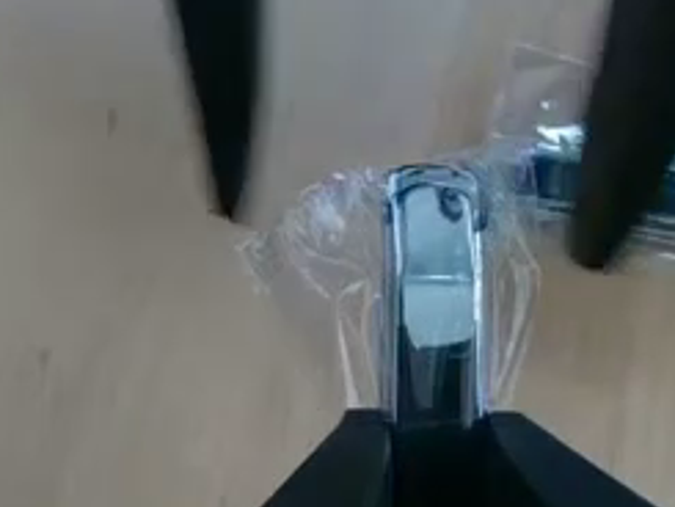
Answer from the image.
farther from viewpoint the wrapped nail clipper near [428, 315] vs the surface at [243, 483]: The surface at [243, 483]
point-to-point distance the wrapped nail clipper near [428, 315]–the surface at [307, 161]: 7.6cm
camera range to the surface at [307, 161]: 17.2cm
